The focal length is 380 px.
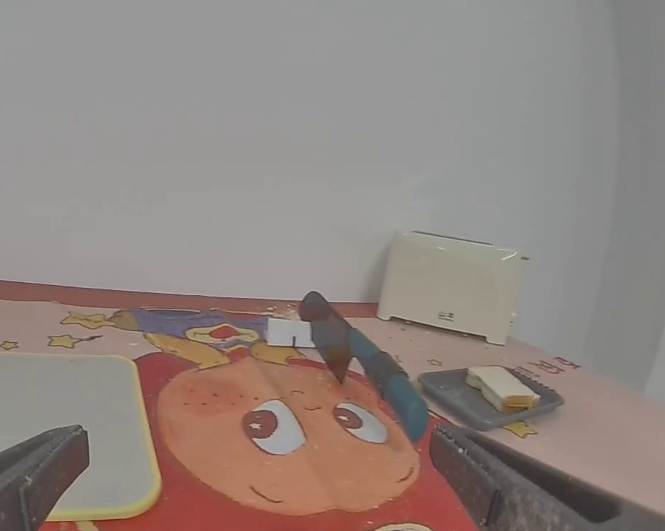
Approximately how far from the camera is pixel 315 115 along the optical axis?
655 millimetres

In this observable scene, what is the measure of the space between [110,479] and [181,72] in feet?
1.901

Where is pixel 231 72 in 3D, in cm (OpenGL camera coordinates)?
(-15.9, 32.6, -56.9)

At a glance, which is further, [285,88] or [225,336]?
[285,88]

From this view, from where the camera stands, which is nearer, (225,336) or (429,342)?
(225,336)

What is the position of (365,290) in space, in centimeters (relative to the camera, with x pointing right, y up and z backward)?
(6.8, -5.1, -77.6)

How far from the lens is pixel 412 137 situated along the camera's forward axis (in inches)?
30.00

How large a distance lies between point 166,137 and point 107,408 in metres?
0.445

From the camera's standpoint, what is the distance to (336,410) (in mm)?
338

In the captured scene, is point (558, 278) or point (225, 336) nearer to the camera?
point (225, 336)

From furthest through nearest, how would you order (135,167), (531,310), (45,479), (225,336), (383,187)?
(531,310) > (383,187) > (135,167) > (225,336) > (45,479)

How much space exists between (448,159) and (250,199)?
455mm

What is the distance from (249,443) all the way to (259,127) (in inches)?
20.15

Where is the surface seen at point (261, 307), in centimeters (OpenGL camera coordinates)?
(-11.6, -7.1, -61.1)

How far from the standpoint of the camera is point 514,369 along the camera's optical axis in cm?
52.9

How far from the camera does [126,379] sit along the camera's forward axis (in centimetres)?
29.7

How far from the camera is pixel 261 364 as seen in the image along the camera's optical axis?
1.318 feet

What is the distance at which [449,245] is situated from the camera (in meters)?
0.646

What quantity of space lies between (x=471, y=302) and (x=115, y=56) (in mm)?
712

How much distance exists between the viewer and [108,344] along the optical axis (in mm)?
354

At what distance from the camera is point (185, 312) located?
51.7 cm

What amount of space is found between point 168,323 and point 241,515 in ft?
1.068

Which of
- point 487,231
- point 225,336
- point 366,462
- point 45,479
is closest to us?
point 45,479
